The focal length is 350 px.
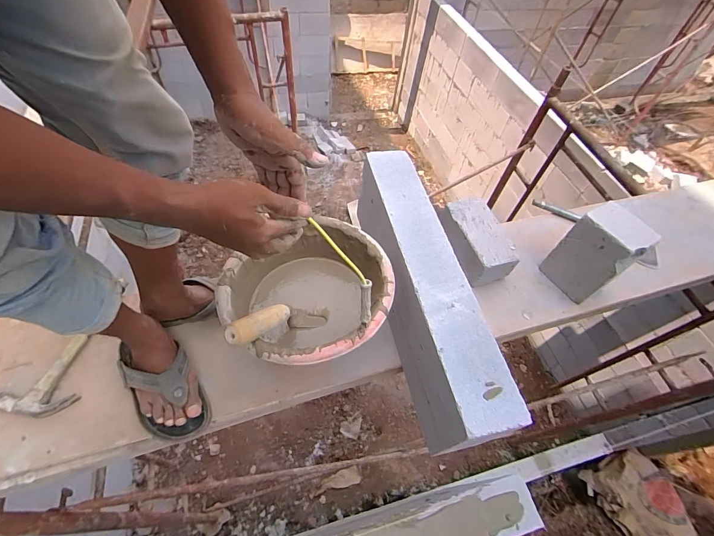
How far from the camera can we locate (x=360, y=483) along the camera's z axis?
5.951ft

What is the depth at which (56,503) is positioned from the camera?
734mm

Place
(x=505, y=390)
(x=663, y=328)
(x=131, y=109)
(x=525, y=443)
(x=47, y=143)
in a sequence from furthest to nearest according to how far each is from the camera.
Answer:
(x=525, y=443), (x=663, y=328), (x=505, y=390), (x=131, y=109), (x=47, y=143)

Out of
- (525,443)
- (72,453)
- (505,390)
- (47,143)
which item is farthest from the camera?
(525,443)

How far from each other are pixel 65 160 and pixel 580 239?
842mm

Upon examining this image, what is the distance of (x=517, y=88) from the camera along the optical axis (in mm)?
2379

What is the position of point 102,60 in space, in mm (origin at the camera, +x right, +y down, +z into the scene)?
(-252, -206, 347)

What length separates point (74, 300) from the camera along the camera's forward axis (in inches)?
17.54

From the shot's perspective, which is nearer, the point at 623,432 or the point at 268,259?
the point at 268,259

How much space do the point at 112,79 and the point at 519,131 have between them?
2588 mm

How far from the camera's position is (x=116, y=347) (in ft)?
2.20

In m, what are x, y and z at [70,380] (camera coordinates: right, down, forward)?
(-0.512, 0.202, 0.625)

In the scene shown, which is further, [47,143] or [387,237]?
[387,237]

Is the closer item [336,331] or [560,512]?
[336,331]

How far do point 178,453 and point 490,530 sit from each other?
1861 millimetres

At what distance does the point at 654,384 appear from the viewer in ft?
5.82

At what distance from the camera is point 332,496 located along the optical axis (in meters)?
1.81

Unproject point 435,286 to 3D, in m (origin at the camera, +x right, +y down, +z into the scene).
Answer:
(0.132, 0.031, 0.591)

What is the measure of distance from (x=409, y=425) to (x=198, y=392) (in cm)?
165.3

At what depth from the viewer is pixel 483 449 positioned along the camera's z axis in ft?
6.76

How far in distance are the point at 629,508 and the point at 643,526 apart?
8.4 centimetres

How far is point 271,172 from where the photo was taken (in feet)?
1.41

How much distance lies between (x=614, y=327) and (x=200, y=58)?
245.0cm
